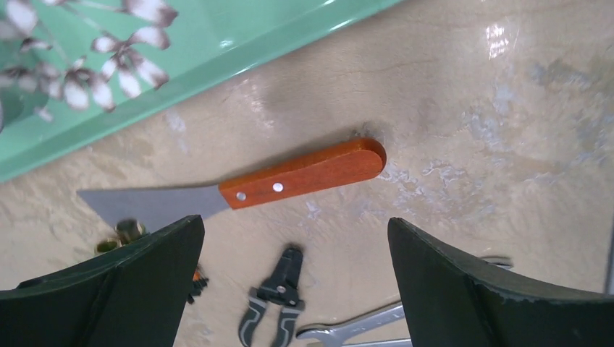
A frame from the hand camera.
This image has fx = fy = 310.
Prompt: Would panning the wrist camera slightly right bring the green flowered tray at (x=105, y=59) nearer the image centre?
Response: no

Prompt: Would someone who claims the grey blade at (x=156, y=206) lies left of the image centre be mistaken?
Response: no

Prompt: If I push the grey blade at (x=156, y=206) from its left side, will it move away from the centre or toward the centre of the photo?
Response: toward the centre

